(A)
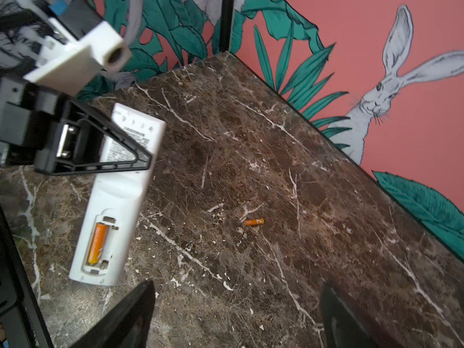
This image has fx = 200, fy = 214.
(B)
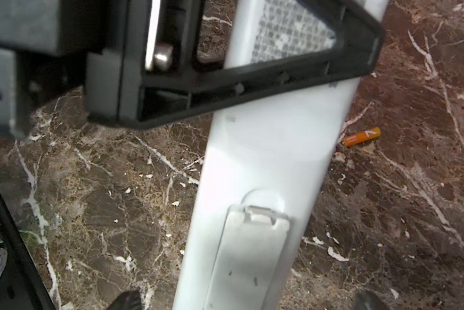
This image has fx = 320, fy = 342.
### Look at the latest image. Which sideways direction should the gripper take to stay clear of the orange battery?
left

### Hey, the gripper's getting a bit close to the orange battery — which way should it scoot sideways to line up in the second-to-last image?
left

